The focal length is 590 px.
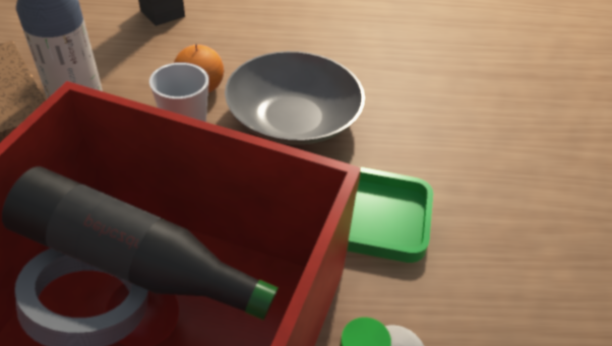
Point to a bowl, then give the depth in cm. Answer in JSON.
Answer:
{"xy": [294, 96], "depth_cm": 84.9}

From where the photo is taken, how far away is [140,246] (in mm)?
483

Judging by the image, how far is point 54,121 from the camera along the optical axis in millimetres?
571

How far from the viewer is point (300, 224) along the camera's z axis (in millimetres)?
600

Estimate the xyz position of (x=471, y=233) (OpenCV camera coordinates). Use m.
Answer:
(0.200, 0.074, 0.697)

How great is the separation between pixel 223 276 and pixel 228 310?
12.8 cm

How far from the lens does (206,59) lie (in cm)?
80.7

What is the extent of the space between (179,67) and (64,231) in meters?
0.315

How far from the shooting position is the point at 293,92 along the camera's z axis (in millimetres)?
855

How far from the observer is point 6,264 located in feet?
1.846

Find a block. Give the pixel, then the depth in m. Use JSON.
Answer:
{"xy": [161, 4], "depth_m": 0.938}

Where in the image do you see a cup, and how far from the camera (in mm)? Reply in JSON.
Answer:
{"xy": [181, 85], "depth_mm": 761}

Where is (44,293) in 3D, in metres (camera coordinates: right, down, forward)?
(-0.267, 0.124, 0.613)

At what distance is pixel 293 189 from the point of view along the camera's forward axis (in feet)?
1.853

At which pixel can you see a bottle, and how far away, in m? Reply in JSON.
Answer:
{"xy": [126, 241], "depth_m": 0.484}

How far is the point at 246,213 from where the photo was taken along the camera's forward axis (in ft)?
2.029
